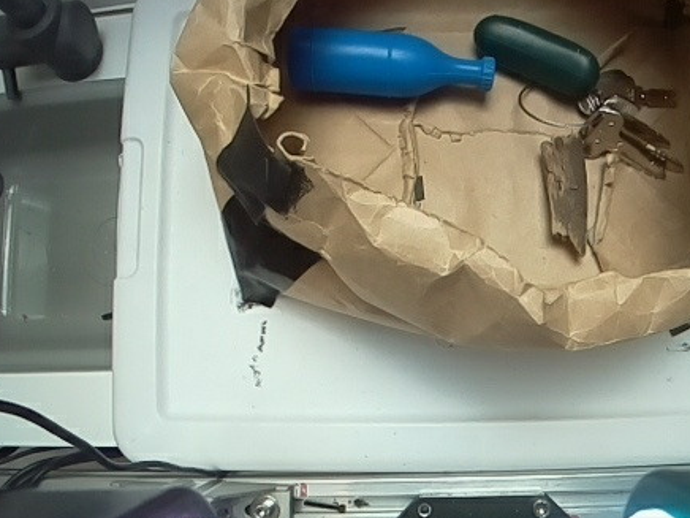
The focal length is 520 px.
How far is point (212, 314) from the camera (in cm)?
29.5
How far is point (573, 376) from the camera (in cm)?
28.4
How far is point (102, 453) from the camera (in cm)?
30.9
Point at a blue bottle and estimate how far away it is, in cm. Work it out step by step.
Position in the image: (333, 60)
Opposite edges: (289, 58), (494, 71)
Size in pixels = √((494 − 289)² + (71 − 58)²) = 205 px
Real size ≈ 11.4 cm
Depth = focal length × real size ÷ size in pixels = 520 × 11.4 ÷ 205 = 28.9 cm
